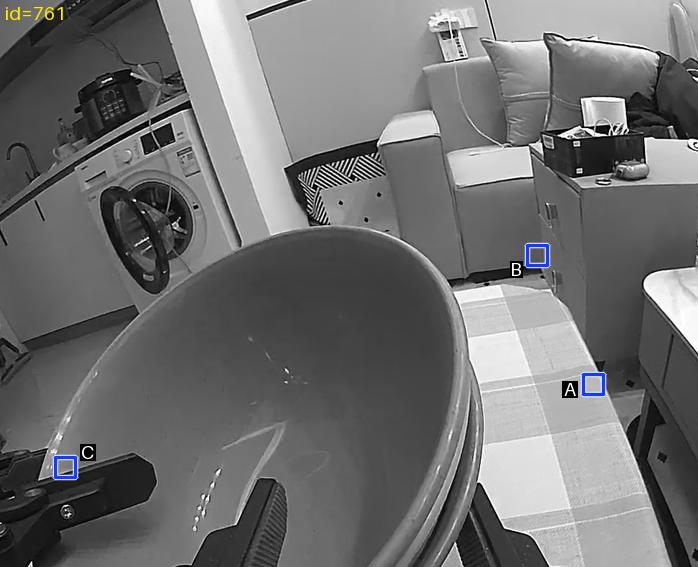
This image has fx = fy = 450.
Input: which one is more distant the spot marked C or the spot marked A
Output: The spot marked A
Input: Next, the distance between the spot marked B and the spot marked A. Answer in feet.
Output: ~3.6ft
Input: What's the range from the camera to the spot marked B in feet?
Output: ~4.5ft
